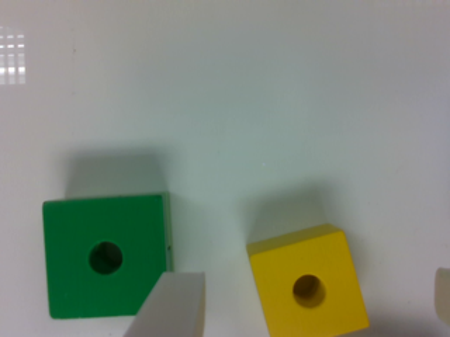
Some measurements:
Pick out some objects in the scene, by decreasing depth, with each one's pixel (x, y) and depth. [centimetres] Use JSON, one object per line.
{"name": "yellow cube with hole", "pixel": [307, 282], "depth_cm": 24.0}
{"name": "green cube with hole", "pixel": [104, 256], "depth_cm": 23.6}

